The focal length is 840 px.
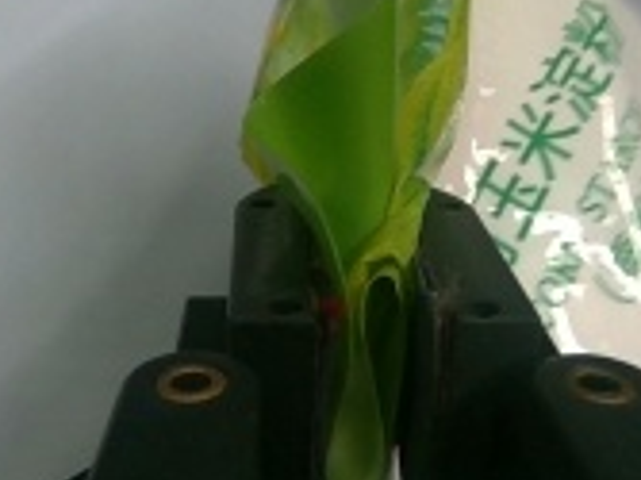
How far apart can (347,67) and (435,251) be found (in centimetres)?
2.3

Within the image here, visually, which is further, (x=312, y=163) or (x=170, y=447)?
(x=312, y=163)

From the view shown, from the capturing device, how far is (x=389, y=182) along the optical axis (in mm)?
88

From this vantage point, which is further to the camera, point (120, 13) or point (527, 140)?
point (120, 13)

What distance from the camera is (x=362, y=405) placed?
87 mm

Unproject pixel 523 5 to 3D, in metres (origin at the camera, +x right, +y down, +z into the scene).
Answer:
(0.032, -0.037, 0.133)

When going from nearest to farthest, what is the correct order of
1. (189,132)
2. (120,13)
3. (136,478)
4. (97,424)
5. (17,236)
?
(136,478) < (97,424) < (17,236) < (189,132) < (120,13)

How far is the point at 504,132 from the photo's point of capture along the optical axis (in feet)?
0.41

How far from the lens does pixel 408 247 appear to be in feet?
0.30

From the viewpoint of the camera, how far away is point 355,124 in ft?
0.28

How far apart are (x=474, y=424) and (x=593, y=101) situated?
0.237 ft

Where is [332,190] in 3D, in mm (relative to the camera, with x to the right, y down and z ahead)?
(1, -5, 89)

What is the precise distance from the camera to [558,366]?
0.07 metres

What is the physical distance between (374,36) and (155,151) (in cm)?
14.2

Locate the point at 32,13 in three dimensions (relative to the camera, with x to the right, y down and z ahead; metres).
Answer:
(-0.085, -0.067, 0.239)

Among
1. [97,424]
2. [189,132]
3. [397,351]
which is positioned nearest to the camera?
[397,351]

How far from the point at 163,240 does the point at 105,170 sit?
2.6cm

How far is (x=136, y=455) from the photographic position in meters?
0.06

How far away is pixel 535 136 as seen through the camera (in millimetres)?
127

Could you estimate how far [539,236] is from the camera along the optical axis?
127 mm

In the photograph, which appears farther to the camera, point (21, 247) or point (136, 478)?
point (21, 247)

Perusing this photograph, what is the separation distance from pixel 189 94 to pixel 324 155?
0.15 m
